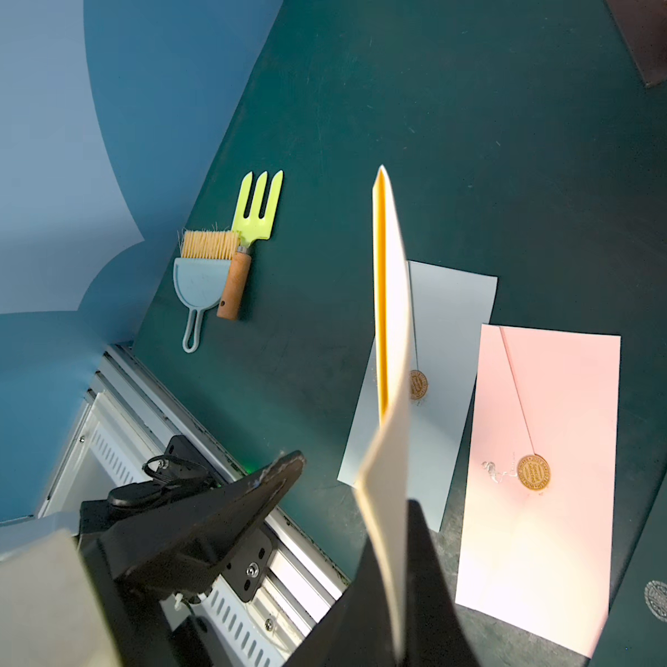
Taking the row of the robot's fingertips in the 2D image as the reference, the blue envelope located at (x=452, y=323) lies above it.
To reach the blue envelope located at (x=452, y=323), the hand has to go right.
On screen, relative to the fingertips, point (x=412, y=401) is higher.
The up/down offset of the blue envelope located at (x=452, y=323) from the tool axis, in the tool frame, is 3.2 inches down.
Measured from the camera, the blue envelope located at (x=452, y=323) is 14.2 inches away.
